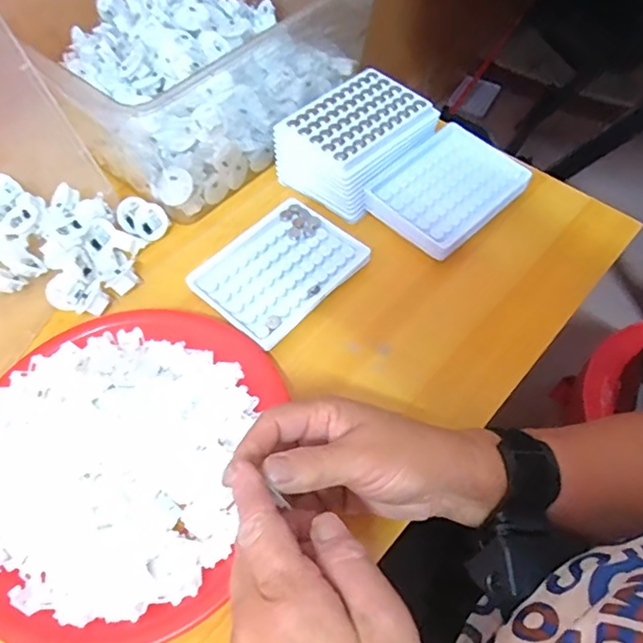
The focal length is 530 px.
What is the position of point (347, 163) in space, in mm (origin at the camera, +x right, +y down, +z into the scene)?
(22, -136, 458)

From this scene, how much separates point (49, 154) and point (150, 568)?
38.5 centimetres

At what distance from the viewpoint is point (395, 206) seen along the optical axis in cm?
47.2

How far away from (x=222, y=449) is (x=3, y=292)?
0.786 feet

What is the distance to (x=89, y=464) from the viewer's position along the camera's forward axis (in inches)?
13.94

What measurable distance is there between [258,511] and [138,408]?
0.572ft

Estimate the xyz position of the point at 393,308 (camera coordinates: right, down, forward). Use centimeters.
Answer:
(6.1, -1.1, 44.6)

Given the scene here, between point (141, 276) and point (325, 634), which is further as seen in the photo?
point (141, 276)

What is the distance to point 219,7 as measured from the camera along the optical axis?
564 mm

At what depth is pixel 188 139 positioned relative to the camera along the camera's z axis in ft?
1.588

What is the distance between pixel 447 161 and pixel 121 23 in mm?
364

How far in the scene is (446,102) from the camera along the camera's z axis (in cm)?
127.4

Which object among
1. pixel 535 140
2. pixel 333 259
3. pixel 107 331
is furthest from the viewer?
pixel 535 140

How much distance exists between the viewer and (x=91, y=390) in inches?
15.05

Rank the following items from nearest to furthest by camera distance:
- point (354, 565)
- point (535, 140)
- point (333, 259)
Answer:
1. point (354, 565)
2. point (333, 259)
3. point (535, 140)

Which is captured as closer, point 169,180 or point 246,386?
point 246,386

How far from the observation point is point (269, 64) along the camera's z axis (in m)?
0.508

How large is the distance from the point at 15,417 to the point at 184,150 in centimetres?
26.6

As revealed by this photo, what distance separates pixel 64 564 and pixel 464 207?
41.1 centimetres

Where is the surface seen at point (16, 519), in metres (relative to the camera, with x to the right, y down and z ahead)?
(-0.197, 0.128, 0.342)

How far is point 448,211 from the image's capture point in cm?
47.3

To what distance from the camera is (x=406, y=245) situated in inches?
18.81

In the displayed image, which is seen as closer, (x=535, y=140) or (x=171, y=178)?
(x=171, y=178)
